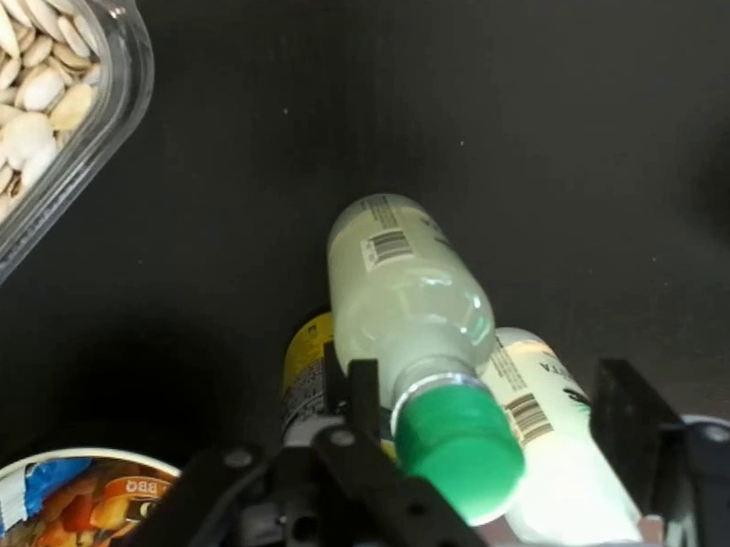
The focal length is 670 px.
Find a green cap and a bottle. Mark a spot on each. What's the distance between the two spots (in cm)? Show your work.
Green cap: at (457, 446), depth ~ 13.5 cm
Bottle: at (408, 301), depth ~ 18.2 cm
Offset across the image ~ 3.2 cm
Depth offset = 18.2 - 13.5 = 4.7 cm
Distance = sqrt(offset across the image**2 + depth offset**2) = sqrt(3.2**2 + 4.7**2) = 5.7 cm
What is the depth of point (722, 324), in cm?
31.4
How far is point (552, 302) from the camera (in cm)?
30.2
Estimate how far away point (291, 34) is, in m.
0.248
